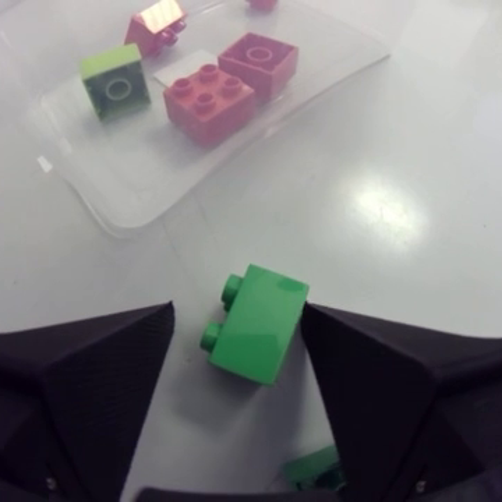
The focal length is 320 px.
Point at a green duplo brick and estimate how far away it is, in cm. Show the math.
Pixel: (257, 328)
Endpoints: (233, 372), (273, 272)
Size in the image = sqrt((273 - 233)^2 + (372 - 272)^2) = 108 px
True size ≈ 3.0 cm
Distance from the camera = focal length * true size / size in the image = 320 * 3.0 / 108 = 8.9 cm
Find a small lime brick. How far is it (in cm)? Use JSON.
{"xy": [113, 81], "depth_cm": 13.7}
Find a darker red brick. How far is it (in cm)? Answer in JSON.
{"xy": [260, 57], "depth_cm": 14.6}
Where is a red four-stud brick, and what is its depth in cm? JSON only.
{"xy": [209, 101], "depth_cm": 13.3}
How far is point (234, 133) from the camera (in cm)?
15.3
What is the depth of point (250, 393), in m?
0.103
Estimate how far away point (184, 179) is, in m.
0.141
